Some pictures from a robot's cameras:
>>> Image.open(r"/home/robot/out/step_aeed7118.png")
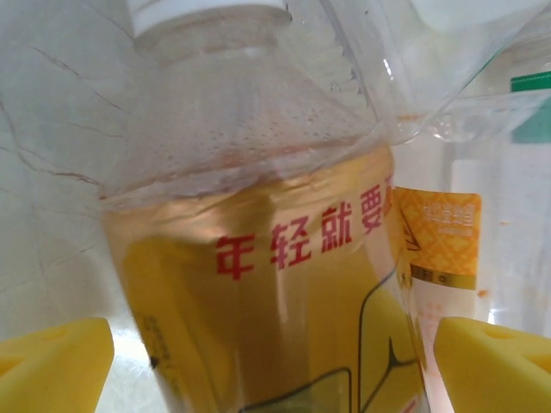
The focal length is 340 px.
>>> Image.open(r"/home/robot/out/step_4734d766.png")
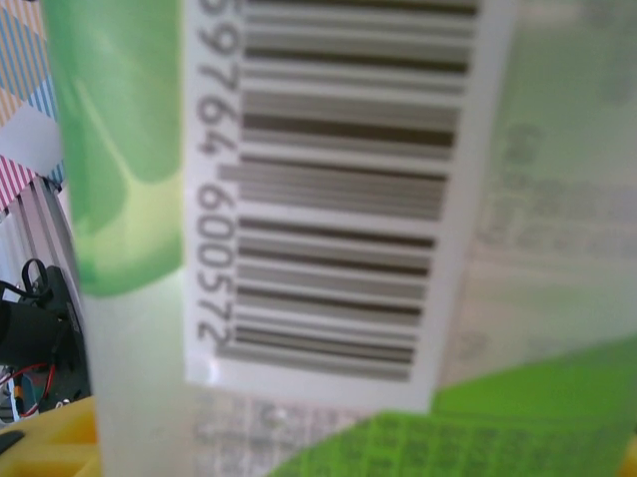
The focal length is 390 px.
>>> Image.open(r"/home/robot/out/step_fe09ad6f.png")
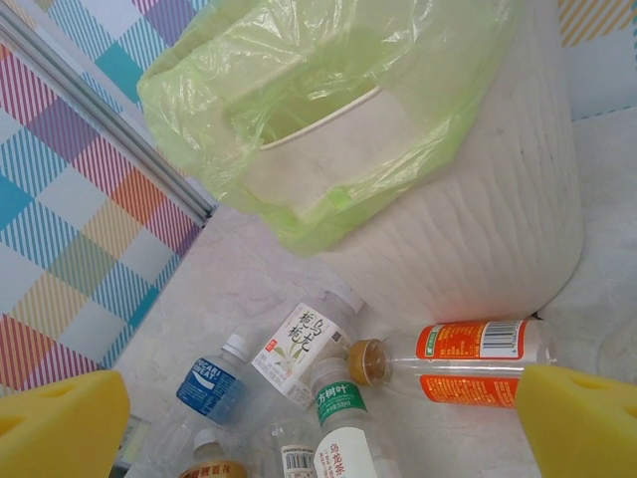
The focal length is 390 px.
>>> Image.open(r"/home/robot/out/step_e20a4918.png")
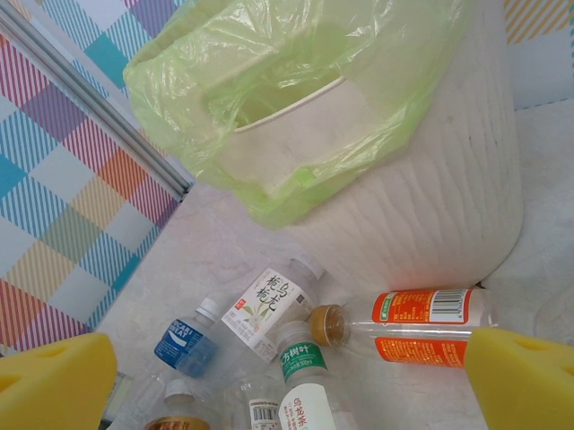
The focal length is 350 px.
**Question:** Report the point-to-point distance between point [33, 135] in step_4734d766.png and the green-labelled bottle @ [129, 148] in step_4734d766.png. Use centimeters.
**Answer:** 67.6

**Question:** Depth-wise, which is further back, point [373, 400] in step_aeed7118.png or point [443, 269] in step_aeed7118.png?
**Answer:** point [443, 269] in step_aeed7118.png

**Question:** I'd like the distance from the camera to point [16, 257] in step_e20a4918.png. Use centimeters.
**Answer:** 63.2

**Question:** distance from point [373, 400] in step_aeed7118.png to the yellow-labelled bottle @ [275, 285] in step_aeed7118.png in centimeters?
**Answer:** 3.4

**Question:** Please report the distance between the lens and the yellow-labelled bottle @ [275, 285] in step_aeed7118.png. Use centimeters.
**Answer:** 5.1

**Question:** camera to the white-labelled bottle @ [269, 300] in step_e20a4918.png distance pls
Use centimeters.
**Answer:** 38.2

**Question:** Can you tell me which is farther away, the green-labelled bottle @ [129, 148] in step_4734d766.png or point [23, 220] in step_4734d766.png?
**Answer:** point [23, 220] in step_4734d766.png

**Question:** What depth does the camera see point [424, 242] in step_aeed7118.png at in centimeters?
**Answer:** 10.1

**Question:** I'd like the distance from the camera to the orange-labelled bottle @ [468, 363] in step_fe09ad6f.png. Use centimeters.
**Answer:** 26.4

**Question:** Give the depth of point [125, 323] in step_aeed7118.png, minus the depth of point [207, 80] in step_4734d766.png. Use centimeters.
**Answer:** 5.6

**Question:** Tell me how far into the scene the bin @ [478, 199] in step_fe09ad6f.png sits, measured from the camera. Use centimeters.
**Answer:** 22.8

